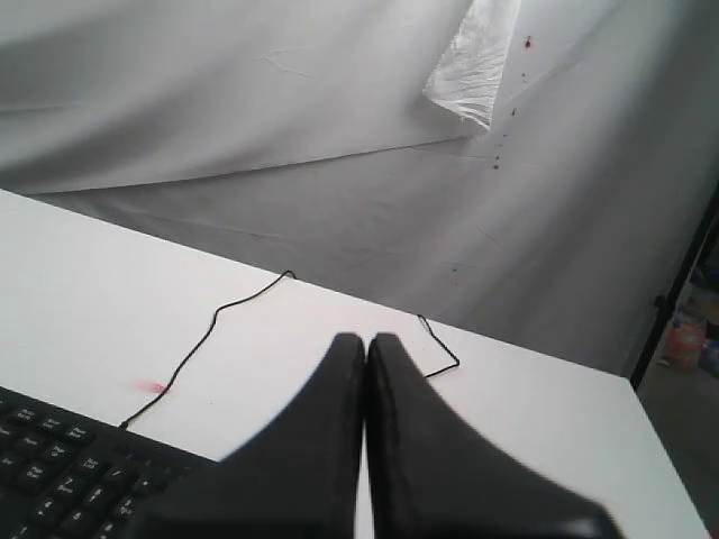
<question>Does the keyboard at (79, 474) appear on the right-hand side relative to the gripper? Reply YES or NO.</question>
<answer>NO.</answer>
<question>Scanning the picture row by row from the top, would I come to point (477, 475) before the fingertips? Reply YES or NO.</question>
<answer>NO.</answer>
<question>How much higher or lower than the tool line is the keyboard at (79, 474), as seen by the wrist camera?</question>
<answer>Down: 17.3 cm.</answer>
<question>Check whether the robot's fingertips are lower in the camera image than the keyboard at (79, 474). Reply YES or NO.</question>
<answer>NO.</answer>
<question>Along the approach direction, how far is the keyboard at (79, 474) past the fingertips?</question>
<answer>16.9 cm.</answer>
